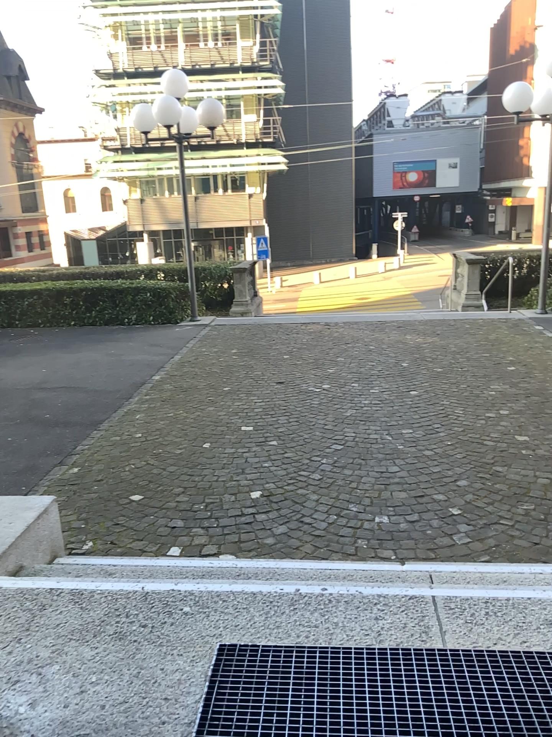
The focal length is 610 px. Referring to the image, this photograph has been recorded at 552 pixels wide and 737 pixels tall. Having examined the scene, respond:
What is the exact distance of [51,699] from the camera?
1.96 metres

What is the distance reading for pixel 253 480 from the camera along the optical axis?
445cm

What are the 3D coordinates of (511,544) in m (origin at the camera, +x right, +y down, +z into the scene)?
(1.33, 1.03, 3.42)

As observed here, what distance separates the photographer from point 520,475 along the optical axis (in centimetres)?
432

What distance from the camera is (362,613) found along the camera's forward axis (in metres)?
2.31

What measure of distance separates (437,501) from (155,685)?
8.24ft

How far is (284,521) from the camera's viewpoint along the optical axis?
384 centimetres

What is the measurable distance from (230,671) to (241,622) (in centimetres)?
27

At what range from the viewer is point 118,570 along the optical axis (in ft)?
8.89

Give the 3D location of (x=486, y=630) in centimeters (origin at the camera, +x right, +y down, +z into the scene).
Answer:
(75, 96, 217)

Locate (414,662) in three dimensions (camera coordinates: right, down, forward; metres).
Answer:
(0.46, 1.00, 2.02)

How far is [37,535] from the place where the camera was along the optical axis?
10.3 feet

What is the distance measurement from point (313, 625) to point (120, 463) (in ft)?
9.57

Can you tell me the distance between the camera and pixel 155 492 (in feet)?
14.1

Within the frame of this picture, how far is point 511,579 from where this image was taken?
2514 mm

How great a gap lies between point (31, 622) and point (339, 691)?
121cm
